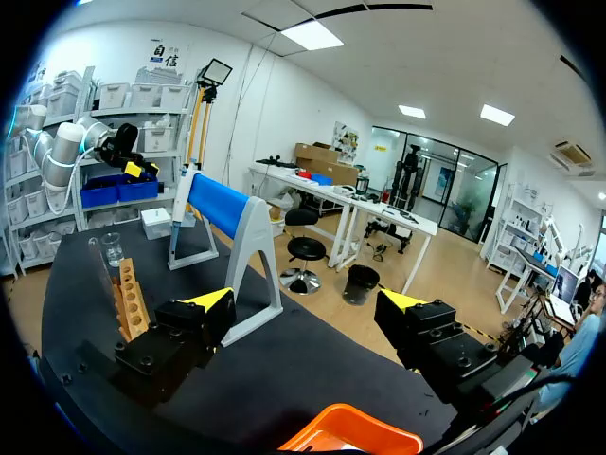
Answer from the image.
Prompt: Which is the closer of the two, the spot at (301, 170) or the spot at (464, 204)? Tell me briefly.
Response: Closer: the spot at (301, 170)

Prompt: Looking at this photo, what's the depth of the spot at (211, 70) in meters? Tell me briefly.
Response: Around 1.19 metres.

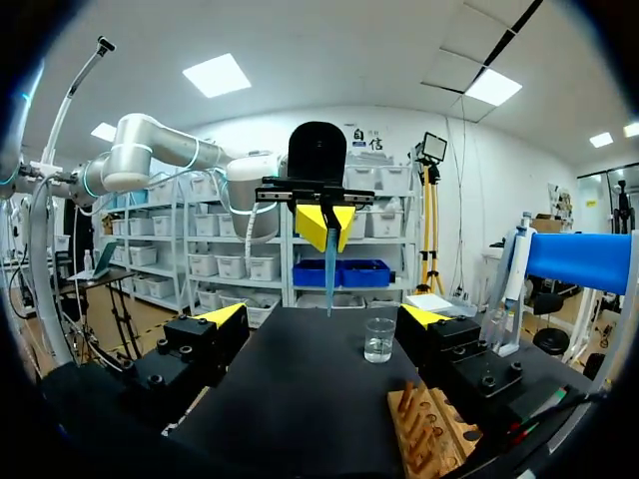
Prompt: Which is the closer of the two, the spot at (387, 182) or the spot at (391, 334)? Tell me briefly.
Response: Closer: the spot at (391, 334)

Prompt: Looking at this photo, what's the depth of the spot at (363, 78) in meters? Tell me briefly.
Response: Around 1.78 metres.

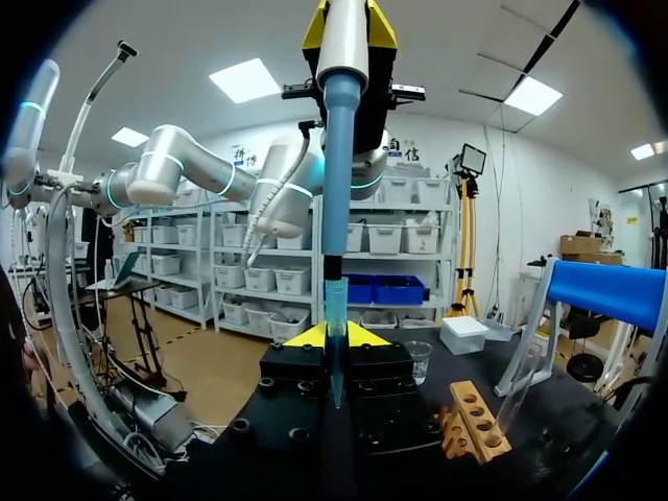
Prompt: Which is the closer of the two, the spot at (243, 320) or the spot at (287, 160)? Tell me briefly.
Response: Closer: the spot at (287, 160)

Prompt: Looking at this photo, what's the depth of the spot at (229, 347) in meters? Tell me briefly.
Response: Around 1.79 metres.

